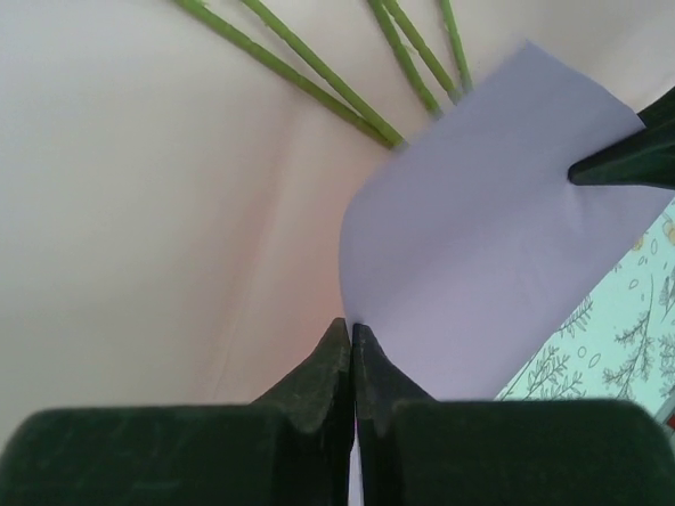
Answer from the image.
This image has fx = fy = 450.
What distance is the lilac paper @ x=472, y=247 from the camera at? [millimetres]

200 millimetres

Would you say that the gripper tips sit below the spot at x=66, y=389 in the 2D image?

no

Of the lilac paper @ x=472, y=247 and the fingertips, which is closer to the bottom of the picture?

the fingertips

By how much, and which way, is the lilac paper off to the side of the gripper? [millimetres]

right: 54 millimetres

